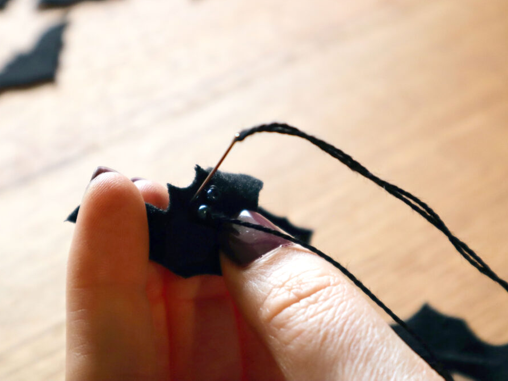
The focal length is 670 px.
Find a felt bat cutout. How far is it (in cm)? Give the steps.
Location: (192, 231)
Opposite edges: (70, 221), (256, 202)
Size in pixels = √((256 − 70)² + (221 − 202)²) = 187 px
Real size ≈ 4.0 cm
Distance from the camera = focal length × real size ÷ size in pixels = 670 × 4.0 ÷ 187 = 14.3 cm
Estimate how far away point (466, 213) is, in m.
0.184
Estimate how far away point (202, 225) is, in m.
0.141
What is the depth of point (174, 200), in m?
0.140
